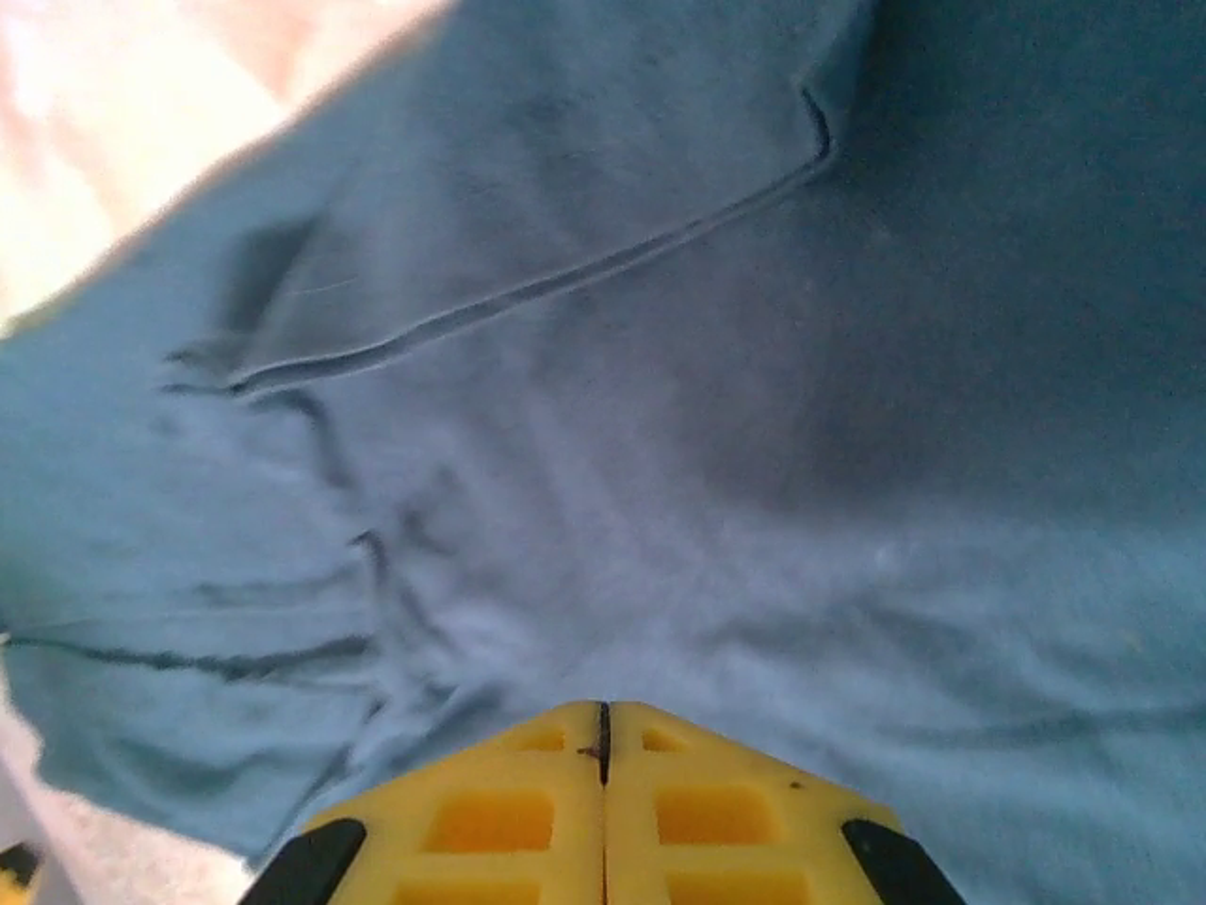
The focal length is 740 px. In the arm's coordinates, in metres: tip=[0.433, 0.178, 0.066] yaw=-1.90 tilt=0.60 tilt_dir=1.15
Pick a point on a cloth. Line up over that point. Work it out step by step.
Cloth: at (718, 362)
Going straight down, the gripper lands at: (758, 576)
Error right in the picture ~ -0.009 m
Error up in the picture ~ 0.037 m
Picture right, in the arm's axes = (cos(yaw), sin(yaw)) = (cos(-1.90), sin(-1.90)) = (-0.323, -0.946)
Picture up, in the arm's axes = (-sin(yaw), cos(yaw)) = (0.946, -0.323)
Move = error right * picture right + error up * picture up = -0.009 * (-0.323, -0.946) + 0.037 * (0.946, -0.323) = (0.038, -0.003) m
Goal = tip + move = (0.433, 0.178) + (0.038, -0.003) = (0.471, 0.175) m
Length of the move = sqrt(0.038**2 + (-0.003)**2) = 0.038 m
Lined up to begin with (within 0.02 m)? 0.038 >= 0.02, so no
